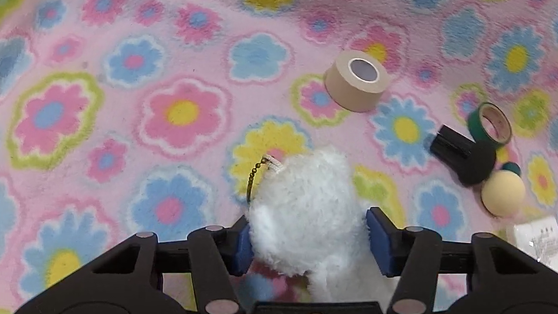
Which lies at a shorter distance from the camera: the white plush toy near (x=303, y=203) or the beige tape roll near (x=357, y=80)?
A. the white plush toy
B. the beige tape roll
A
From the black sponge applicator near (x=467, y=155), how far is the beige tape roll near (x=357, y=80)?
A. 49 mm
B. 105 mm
B
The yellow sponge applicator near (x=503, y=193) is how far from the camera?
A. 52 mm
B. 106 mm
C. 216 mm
C
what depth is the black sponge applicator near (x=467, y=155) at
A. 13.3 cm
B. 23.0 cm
B
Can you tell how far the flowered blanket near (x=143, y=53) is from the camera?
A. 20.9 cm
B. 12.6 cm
A
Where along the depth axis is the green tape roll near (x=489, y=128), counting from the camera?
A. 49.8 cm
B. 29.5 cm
B
